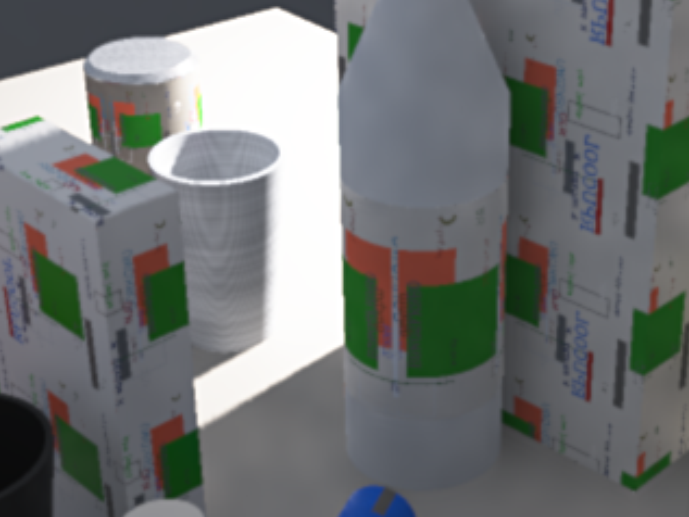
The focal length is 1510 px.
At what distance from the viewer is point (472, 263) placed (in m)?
0.66

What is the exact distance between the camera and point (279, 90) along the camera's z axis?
3.762 ft

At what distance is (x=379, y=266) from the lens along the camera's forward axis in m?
0.66

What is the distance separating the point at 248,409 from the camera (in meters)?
0.78

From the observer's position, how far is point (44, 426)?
59.5 cm

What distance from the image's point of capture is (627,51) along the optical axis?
615 millimetres

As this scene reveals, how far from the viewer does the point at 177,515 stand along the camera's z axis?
1.783 ft

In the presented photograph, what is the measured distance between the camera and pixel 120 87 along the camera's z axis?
85.6 centimetres
